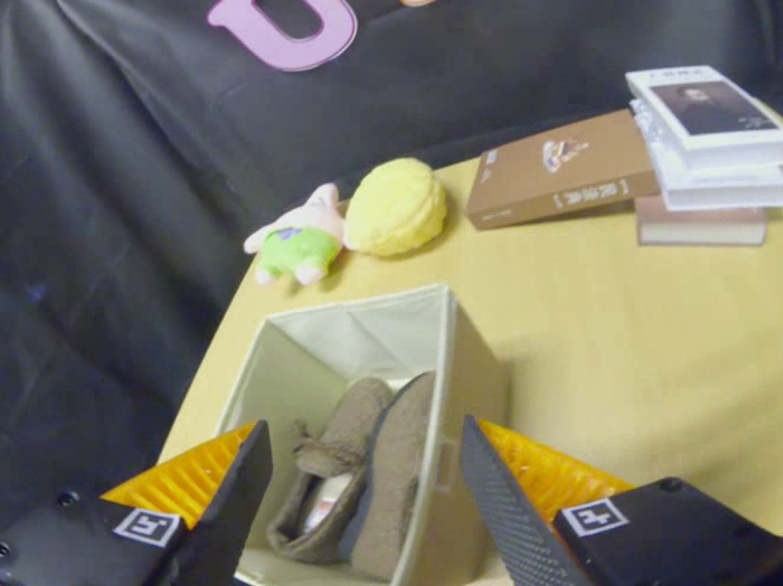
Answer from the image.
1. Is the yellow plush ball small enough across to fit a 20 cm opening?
Yes.
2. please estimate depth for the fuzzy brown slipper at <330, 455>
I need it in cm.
32.0 cm.
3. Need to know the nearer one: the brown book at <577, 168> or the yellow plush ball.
The brown book.
